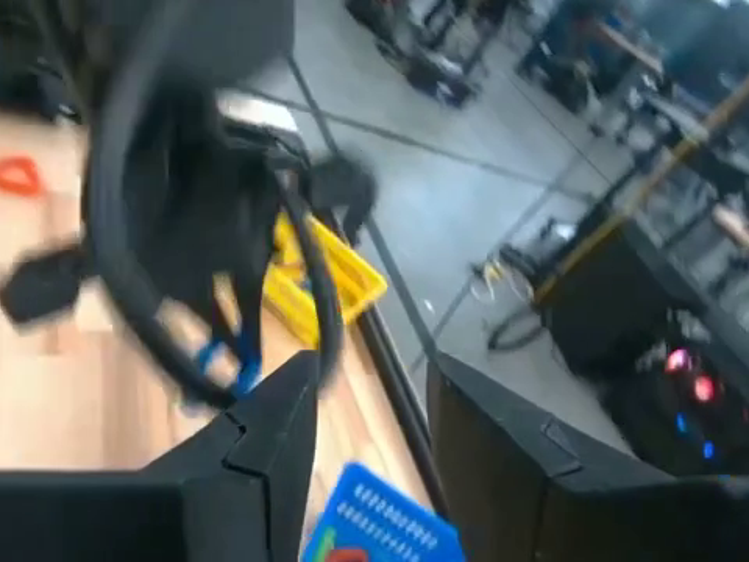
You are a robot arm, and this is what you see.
> 8 cm forward along the gripper axis — would that still leave it short of the blue basket located at x=376, y=528? (Y/N)
Y
> Say whether I should move up or down, in my camera's view, to point at the blue basket located at x=376, y=528.
down
